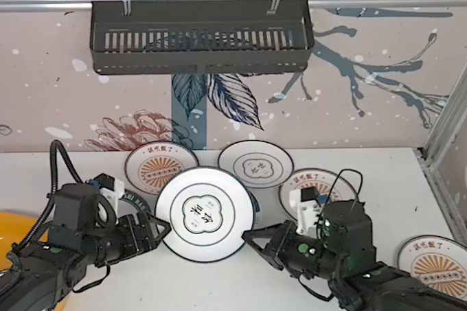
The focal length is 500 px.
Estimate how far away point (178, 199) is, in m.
0.907
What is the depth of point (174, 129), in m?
1.222
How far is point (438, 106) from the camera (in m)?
1.169
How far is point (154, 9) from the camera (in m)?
0.935
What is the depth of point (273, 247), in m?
0.773
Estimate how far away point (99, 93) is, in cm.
113.7
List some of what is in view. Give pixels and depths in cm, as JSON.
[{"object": "black hanging wire basket", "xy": [160, 41], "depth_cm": 106.8}]
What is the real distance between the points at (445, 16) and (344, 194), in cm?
41.2
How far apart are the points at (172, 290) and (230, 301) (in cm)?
11.7
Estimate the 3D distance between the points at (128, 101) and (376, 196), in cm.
60.7
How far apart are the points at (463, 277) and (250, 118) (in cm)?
56.8
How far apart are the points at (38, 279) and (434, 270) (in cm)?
80.6
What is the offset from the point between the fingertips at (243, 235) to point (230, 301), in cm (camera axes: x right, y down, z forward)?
-1.0, 13.7, 10.5
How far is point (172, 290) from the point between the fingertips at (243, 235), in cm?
19.9
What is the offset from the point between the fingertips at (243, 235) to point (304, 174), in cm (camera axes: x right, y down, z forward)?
18.7, -12.0, 29.2
